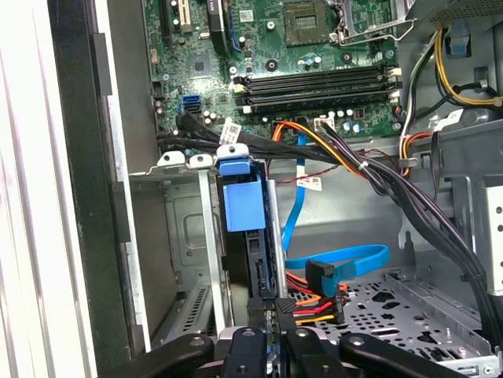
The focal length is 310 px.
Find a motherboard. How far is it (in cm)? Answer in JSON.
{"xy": [259, 63], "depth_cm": 30.9}
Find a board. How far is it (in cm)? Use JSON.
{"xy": [189, 68], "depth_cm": 30.8}
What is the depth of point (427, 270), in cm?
30.1
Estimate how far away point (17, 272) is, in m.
0.334
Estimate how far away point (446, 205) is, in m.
0.252
